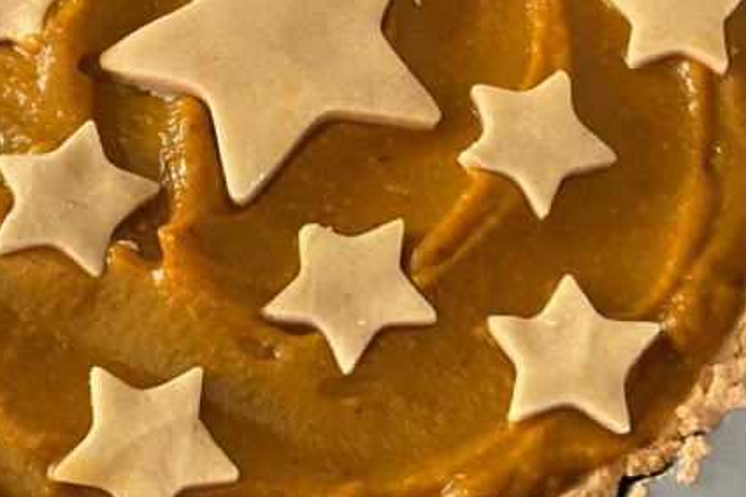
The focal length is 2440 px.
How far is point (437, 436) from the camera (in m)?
0.573
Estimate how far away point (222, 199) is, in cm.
59.5
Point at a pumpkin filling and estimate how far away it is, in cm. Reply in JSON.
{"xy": [237, 139], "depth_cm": 59.7}
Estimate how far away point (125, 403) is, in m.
0.564
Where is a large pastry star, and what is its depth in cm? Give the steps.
Location: (278, 50)
Edge pixels: (102, 57), (390, 50)
Apparent span = √((390 - 102)² + (57 - 50)²) = 288 px
Real span ≈ 7.2 cm
Distance = focal length × real span / apparent span = 2440 × 7.2 / 288 = 61.0 cm
